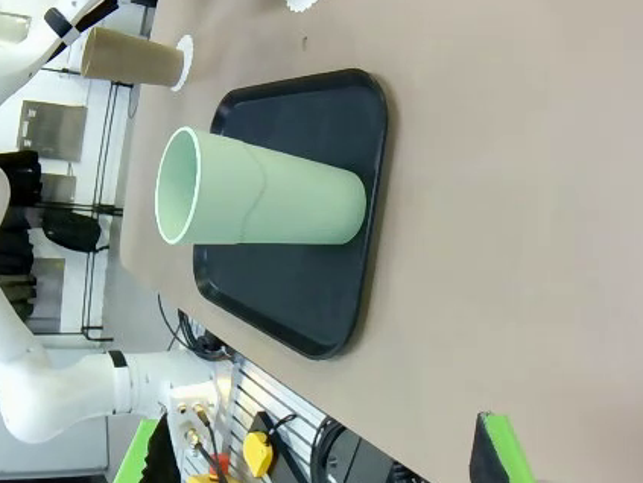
Looking at the spot at pixel (259, 378) and the spot at pixel (563, 225), the one further back is the spot at pixel (259, 378).
Looking at the spot at pixel (392, 321) and the spot at pixel (107, 307), the one further back is the spot at pixel (107, 307).
Looking at the spot at pixel (131, 61) and the spot at pixel (215, 213), the one further back is the spot at pixel (131, 61).
The spot at pixel (367, 192) has a depth from the camera of 46.7 cm.
